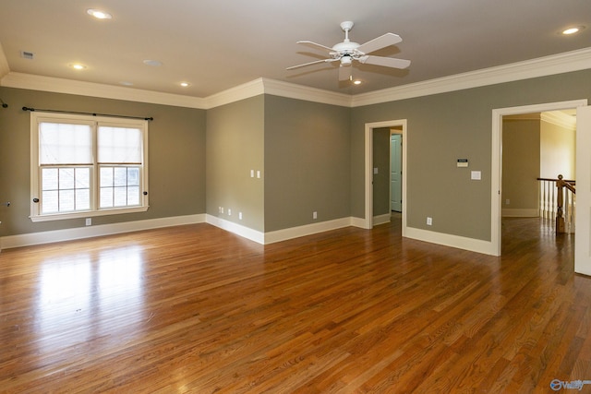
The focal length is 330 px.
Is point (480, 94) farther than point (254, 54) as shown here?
Yes

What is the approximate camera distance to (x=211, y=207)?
23.7ft

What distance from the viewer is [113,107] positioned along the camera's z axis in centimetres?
610

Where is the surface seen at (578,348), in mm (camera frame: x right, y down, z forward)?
(2074, 1110, 2436)

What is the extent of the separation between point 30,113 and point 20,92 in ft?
1.05

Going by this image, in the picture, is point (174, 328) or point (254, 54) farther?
point (254, 54)

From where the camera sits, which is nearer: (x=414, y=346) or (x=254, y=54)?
(x=414, y=346)

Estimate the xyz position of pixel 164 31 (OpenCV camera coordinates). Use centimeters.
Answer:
(-135, -170, 343)

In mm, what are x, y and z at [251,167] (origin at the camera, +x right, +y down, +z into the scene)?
(-772, -520, 5852)

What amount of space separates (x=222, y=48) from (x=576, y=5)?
3444 mm

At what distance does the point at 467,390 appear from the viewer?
6.58ft

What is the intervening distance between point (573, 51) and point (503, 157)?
478 cm

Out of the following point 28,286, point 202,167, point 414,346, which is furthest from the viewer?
point 202,167

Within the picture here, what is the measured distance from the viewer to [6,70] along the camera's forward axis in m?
4.73

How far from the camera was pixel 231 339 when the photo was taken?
260cm

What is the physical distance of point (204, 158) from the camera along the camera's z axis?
7328mm

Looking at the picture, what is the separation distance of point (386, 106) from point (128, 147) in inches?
195

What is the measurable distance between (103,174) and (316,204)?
13.0 feet

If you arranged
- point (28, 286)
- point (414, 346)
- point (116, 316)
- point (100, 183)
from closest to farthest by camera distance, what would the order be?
point (414, 346)
point (116, 316)
point (28, 286)
point (100, 183)

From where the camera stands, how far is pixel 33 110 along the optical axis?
5324 millimetres

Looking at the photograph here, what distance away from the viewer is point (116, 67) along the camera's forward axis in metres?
4.75

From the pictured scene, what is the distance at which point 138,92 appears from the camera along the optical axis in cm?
628

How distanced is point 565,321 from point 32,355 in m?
4.20
